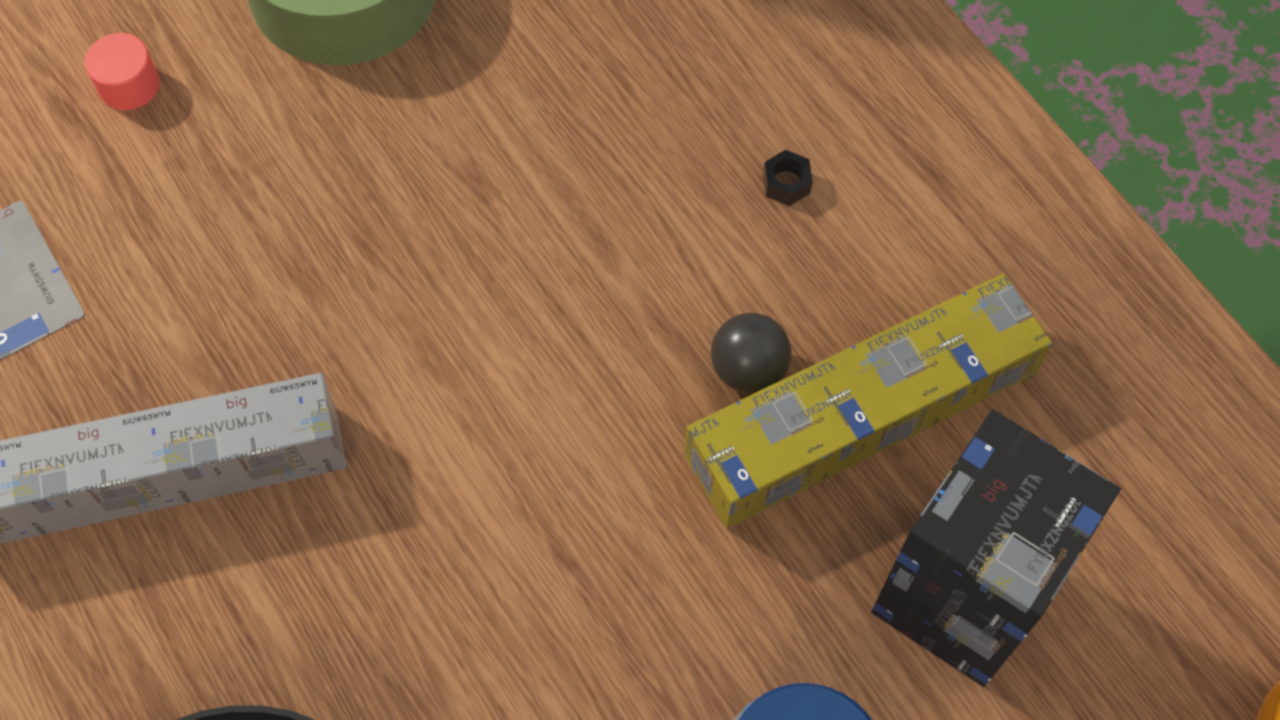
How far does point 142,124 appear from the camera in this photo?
960mm

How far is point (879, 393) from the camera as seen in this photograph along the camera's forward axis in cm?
85.0

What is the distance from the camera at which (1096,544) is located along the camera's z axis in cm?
85.9

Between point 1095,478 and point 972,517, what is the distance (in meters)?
0.06

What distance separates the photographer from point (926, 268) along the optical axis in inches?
36.46

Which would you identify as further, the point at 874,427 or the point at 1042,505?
the point at 874,427

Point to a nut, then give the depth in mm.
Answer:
(787, 165), 945 mm

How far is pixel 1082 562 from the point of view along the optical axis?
2.805 feet

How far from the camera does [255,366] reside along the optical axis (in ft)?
2.94

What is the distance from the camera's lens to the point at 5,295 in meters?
0.91

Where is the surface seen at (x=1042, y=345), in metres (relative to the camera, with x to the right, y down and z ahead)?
(0.209, -0.008, 0.863)

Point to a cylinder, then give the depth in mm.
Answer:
(122, 71), 942 mm

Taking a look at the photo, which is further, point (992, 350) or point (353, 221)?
point (353, 221)

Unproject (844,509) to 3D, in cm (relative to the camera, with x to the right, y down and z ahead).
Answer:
(10.6, 7.8, 86.6)

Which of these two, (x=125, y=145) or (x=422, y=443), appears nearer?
(x=422, y=443)

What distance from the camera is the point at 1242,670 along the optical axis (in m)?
0.83

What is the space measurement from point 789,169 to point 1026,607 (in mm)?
328

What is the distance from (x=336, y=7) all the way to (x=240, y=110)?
0.09 metres

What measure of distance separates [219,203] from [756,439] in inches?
13.29
